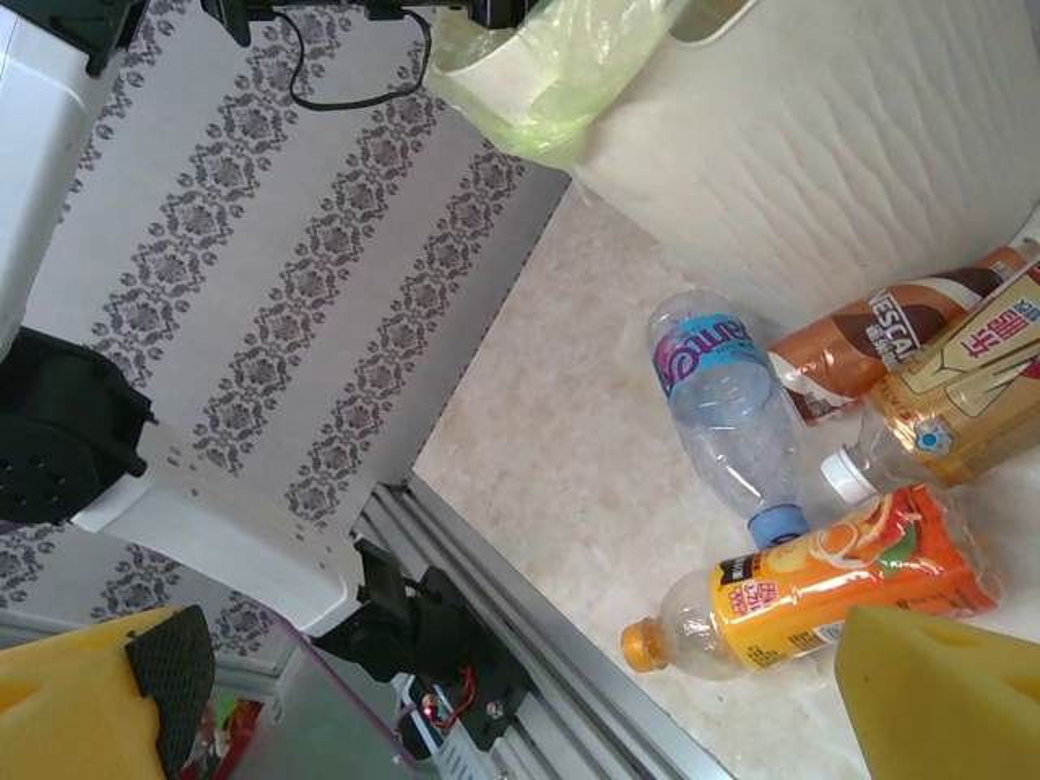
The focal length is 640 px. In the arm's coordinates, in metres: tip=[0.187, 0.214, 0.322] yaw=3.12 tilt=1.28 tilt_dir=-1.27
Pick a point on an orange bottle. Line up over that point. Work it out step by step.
Orange bottle: pixel (829, 576)
Spot straight below the gripper: below the image
Offset right in the image ≈ -0.042 m
Offset up in the image ≈ 0.099 m
Image right, in the arm's axes = (cos(yaw), sin(yaw)) = (cos(3.12), sin(3.12)) = (-1.000, 0.022)
Image up, in the arm's axes = (-sin(yaw), cos(yaw)) = (-0.022, -1.000)
Move = offset right * image right + offset up * image up = -0.042 * (-1.000, 0.022) + 0.099 * (-0.022, -1.000) = (0.040, -0.100) m
New position = tip + move = (0.187, 0.214) + (0.040, -0.100) = (0.227, 0.114) m
Length of the move = sqrt(0.040^2 + (-0.100)^2) = 0.108 m
Lined up before moving (within 0.02 m)? 0.108 >= 0.02, so no
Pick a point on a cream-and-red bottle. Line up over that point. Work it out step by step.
Cream-and-red bottle: pixel (975, 382)
Spot straight below the gripper: below the image
Offset right in the image ≈ 0.053 m
Offset up in the image ≈ 0.162 m
Image right, in the arm's axes = (cos(yaw), sin(yaw)) = (cos(3.12), sin(3.12)) = (-1.000, 0.022)
Image up, in the arm's axes = (-sin(yaw), cos(yaw)) = (-0.022, -1.000)
Move = offset right * image right + offset up * image up = 0.053 * (-1.000, 0.022) + 0.162 * (-0.022, -1.000) = (-0.057, -0.161) m
New position = tip + move = (0.187, 0.214) + (-0.057, -0.161) = (0.130, 0.053) m
Length of the move = sqrt((-0.057)^2 + (-0.161)^2) = 0.171 m
Lined up before moving (within 0.02 m)? 0.171 >= 0.02, so no
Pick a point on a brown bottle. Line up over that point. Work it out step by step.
Brown bottle: pixel (870, 332)
Spot straight below the gripper: below the image
Offset right in the image ≈ 0.021 m
Offset up in the image ≈ 0.223 m
Image right, in the arm's axes = (cos(yaw), sin(yaw)) = (cos(3.12), sin(3.12)) = (-1.000, 0.022)
Image up, in the arm's axes = (-sin(yaw), cos(yaw)) = (-0.022, -1.000)
Move = offset right * image right + offset up * image up = 0.021 * (-1.000, 0.022) + 0.223 * (-0.022, -1.000) = (-0.026, -0.223) m
New position = tip + move = (0.187, 0.214) + (-0.026, -0.223) = (0.161, -0.009) m
Length of the move = sqrt((-0.026)^2 + (-0.223)^2) = 0.225 m
Lined up before moving (within 0.02 m)? 0.225 >= 0.02, so no
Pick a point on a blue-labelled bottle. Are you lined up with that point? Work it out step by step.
Blue-labelled bottle: pixel (715, 390)
Spot straight below the gripper: below the image
Offset right in the image ≈ -0.073 m
Offset up in the image ≈ 0.234 m
Image right, in the arm's axes = (cos(yaw), sin(yaw)) = (cos(3.12), sin(3.12)) = (-1.000, 0.022)
Image up, in the arm's axes = (-sin(yaw), cos(yaw)) = (-0.022, -1.000)
Move = offset right * image right + offset up * image up = -0.073 * (-1.000, 0.022) + 0.234 * (-0.022, -1.000) = (0.068, -0.236) m
New position = tip + move = (0.187, 0.214) + (0.068, -0.236) = (0.255, -0.022) m
Length of the move = sqrt(0.068^2 + (-0.236)^2) = 0.246 m
Lined up (within 0.02 m)? 0.246 >= 0.02, so no
